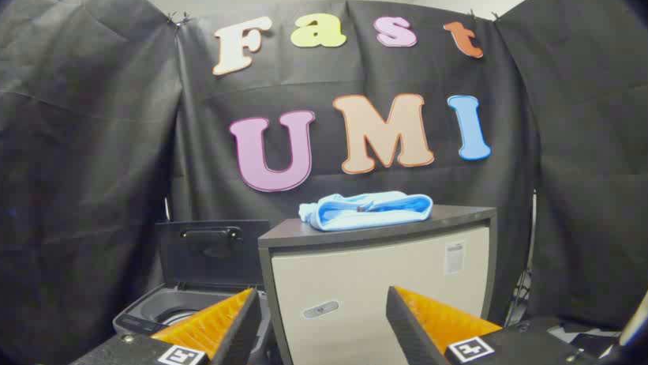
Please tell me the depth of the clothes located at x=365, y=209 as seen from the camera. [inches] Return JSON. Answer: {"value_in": 15.9}
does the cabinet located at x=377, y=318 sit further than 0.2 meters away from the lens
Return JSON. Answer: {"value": true}
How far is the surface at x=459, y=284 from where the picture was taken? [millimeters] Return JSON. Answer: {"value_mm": 366}
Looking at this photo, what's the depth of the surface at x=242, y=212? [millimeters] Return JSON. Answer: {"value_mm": 918}
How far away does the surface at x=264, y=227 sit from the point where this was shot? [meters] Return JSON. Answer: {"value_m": 0.664}
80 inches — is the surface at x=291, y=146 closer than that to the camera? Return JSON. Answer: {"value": true}
